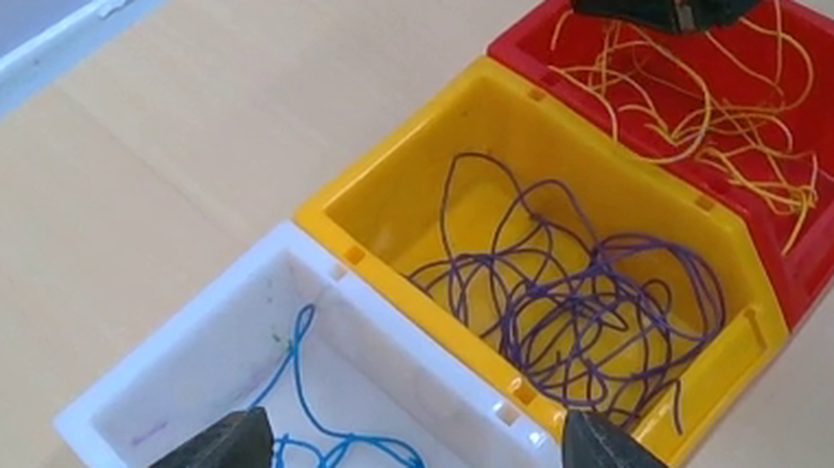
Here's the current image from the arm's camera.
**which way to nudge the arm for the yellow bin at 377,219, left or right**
Left for the yellow bin at 377,219.

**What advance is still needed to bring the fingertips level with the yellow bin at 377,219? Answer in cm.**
Close to 19.5 centimetres.

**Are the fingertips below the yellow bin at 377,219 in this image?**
Yes.

